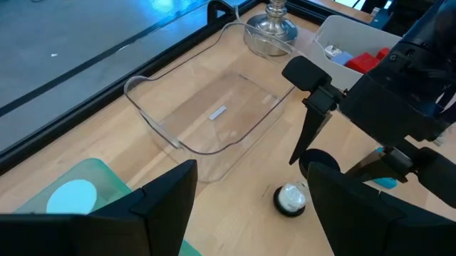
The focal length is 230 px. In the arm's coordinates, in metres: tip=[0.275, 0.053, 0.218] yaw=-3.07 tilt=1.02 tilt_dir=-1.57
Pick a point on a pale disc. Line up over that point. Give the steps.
Pale disc: pixel (71, 198)
Going straight down, the gripper lands: below the picture
Offset right in the picture ≈ -0.150 m
Offset up in the picture ≈ 0.033 m
Picture right, in the arm's axes = (cos(yaw), sin(yaw)) = (cos(-3.07), sin(-3.07)) = (-0.997, -0.072)
Picture up, in the arm's axes = (-sin(yaw), cos(yaw)) = (0.072, -0.997)
Move = offset right × picture right + offset up × picture up = -0.150 × (-0.997, -0.072) + 0.033 × (0.072, -0.997) = (0.152, -0.022) m
Goal = tip + move = (0.275, 0.053) + (0.152, -0.022) = (0.427, 0.031) m
Length of the move = √(0.152² + (-0.022)²) = 0.154 m
Lined up to begin with (within 0.02 m)? 0.154 ≥ 0.02, so no
